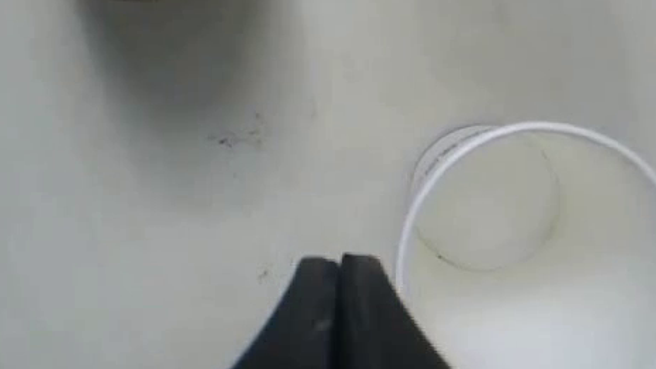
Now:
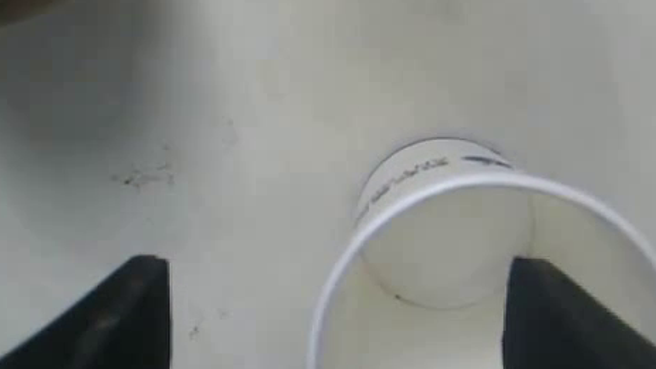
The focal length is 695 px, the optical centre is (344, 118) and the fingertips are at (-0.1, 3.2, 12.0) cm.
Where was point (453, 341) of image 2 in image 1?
[490, 292]
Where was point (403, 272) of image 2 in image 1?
[448, 232]
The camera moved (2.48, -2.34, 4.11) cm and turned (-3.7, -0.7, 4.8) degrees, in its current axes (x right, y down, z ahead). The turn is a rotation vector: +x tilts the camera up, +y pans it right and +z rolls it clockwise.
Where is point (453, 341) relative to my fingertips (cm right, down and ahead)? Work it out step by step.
Match in image 1: (490, 292)
Lens distortion: small
With the camera's turn undone = (490, 292) rotated by (3.7, 0.7, -4.8) degrees = (509, 232)
Shift in y = 232 - 341 = -109 px
Pixels from centre = 232 - 118 = 114 px
Depth = (focal length × move down - pixels from centre × move ahead) / shift = (695 × (-2.34) - 114 × 4.11) / (-109) = (-1626.3 - 468.54) / (-109) = -2094.84 / (-109) = 19.2 cm
Right of the camera = (x - centre x) × depth / focal length = (453 - 344) × 19.2 / 695 = 3.0 cm
Down from the camera = (y - centre y) × depth / focal length = (341 - 118) × 19.2 / 695 = 6.2 cm
From the fingertips = (right, down, depth) - fingertips = (3.0, 6.2, 19.2) - (-0.1, 3.2, 12.0) = (3.1, 3.0, 7.2) cm
Would the fingertips close on that exact spot? no
